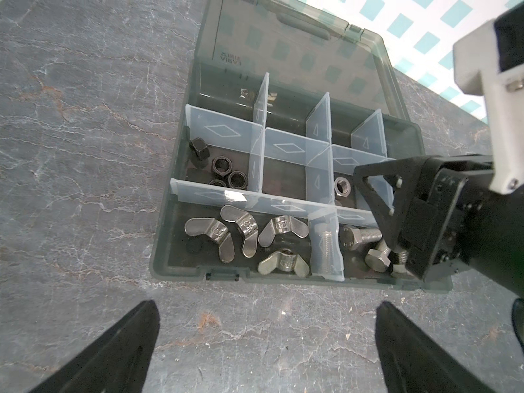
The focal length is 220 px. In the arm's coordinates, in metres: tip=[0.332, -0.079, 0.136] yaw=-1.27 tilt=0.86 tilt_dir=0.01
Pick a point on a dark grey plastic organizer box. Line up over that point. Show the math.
Dark grey plastic organizer box: pixel (289, 70)
Going straight down, the gripper lands at: (219, 295)
Error right in the image ~ 0.084 m
Error up in the image ~ 0.281 m
Image right, in the arm's axes = (cos(yaw), sin(yaw)) = (cos(-1.27), sin(-1.27)) = (0.296, -0.955)
Image up, in the arm's axes = (-sin(yaw), cos(yaw)) = (0.955, 0.296)
Move = error right * image right + error up * image up = 0.084 * (0.296, -0.955) + 0.281 * (0.955, 0.296) = (0.293, 0.003) m
New position = tip + move = (0.332, -0.079) + (0.293, 0.003) = (0.625, -0.076) m
Distance to move = sqrt(0.293**2 + 0.003**2) = 0.293 m
Lined up to begin with (within 0.02 m)? 0.293 >= 0.02, so no
